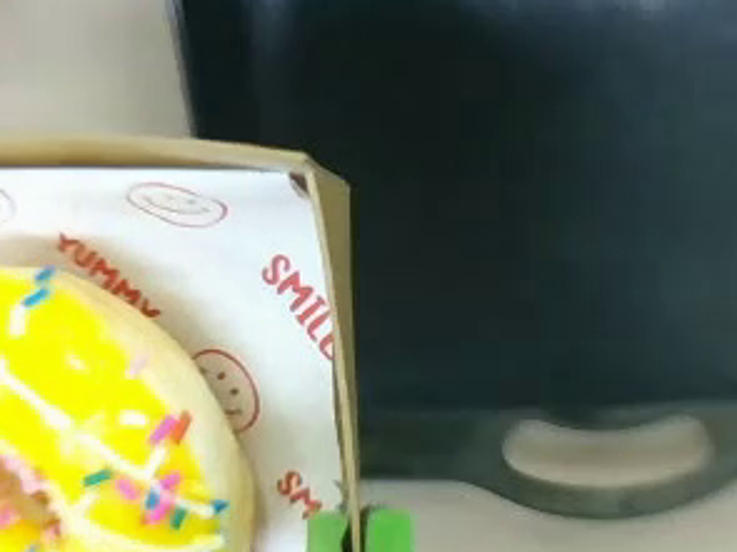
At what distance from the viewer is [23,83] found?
0.351 metres

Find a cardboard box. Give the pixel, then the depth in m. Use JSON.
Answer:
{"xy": [333, 288], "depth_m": 0.139}

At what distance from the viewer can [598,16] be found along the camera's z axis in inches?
11.85

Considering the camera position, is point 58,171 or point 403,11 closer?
point 58,171

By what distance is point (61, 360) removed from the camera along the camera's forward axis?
140 mm

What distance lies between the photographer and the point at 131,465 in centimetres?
14.3

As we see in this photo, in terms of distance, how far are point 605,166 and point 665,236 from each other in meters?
0.036

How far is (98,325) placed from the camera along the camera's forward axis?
0.453ft

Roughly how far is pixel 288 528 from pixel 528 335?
8.18 inches

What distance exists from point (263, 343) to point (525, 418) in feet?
0.784

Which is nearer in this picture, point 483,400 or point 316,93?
point 316,93

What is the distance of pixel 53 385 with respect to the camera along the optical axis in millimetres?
141

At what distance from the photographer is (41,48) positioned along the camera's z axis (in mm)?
344

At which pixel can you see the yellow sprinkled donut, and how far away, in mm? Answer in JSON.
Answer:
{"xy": [53, 465], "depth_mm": 146}

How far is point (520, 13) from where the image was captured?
30.6 cm

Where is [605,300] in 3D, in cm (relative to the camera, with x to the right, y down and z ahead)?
(9.1, 0.9, 34.0)

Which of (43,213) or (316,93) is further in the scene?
(316,93)

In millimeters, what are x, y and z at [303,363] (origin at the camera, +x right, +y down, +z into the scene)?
(-10, 14, 146)

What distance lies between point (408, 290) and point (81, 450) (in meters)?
0.220
